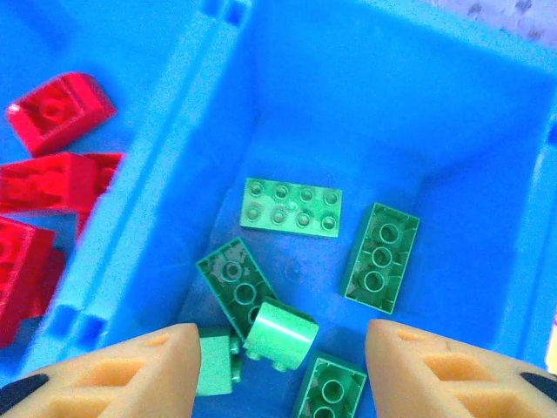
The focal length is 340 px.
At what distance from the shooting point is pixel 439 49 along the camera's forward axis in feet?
0.50

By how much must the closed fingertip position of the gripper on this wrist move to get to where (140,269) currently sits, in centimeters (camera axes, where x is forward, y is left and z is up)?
(3.5, 5.4, 1.3)

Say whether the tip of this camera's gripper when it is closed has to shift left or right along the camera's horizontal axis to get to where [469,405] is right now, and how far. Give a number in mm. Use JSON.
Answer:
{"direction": "right", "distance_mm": 32}

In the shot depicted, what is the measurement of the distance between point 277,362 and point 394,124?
163 mm

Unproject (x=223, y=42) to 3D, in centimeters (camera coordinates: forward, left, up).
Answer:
(13.7, 2.3, 6.8)

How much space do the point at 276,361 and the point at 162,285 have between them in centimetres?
7.4

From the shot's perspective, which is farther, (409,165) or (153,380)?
(409,165)

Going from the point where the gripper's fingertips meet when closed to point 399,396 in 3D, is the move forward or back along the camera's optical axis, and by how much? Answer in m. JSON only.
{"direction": "back", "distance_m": 0.024}

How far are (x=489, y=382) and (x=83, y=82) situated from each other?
26.3cm

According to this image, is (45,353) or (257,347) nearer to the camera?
(45,353)

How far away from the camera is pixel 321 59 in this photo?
0.19 meters

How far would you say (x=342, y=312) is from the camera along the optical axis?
0.23 m

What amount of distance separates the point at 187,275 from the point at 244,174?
7.9 cm

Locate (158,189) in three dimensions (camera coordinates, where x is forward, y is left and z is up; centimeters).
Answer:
(12.7, 4.5, 0.7)

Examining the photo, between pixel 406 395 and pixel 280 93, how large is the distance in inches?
8.11

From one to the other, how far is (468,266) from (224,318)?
0.487ft

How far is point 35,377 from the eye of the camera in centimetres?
6.3

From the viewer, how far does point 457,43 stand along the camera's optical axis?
0.14 meters

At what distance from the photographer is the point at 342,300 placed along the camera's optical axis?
23.0 centimetres

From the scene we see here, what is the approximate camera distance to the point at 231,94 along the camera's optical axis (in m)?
0.16

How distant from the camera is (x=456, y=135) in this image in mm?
199

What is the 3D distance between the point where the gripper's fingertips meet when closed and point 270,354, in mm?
96

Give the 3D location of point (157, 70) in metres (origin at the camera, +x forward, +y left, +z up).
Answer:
(0.247, 0.090, 0.102)

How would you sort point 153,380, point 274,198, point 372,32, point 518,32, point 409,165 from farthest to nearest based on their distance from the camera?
point 518,32 > point 409,165 > point 274,198 > point 372,32 > point 153,380

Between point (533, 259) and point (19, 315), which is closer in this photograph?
point (533, 259)

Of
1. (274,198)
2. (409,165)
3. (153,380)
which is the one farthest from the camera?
(409,165)

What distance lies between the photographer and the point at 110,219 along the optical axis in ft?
0.41
